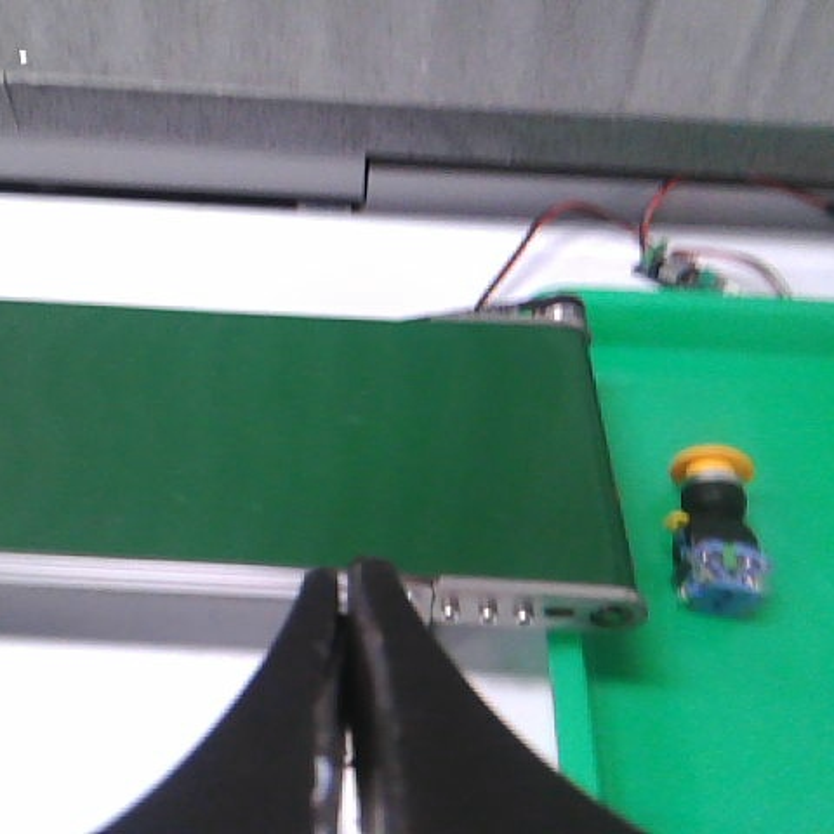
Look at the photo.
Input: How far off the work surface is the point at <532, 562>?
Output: It's 6.7 cm up.
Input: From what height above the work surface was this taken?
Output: The camera is at 34.8 cm.
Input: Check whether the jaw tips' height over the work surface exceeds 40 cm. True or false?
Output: false
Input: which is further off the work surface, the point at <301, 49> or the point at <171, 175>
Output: The point at <301, 49> is higher.
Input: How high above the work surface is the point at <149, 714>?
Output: It's 0.0 cm up.
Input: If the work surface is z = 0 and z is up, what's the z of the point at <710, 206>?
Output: Its height is 1.9 cm.
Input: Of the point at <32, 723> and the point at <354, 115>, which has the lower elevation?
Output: The point at <32, 723> is lower.
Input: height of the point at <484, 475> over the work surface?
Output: Its height is 6.6 cm.
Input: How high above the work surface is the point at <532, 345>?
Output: Its height is 6.6 cm.
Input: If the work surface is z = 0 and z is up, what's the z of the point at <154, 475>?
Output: Its height is 6.6 cm.
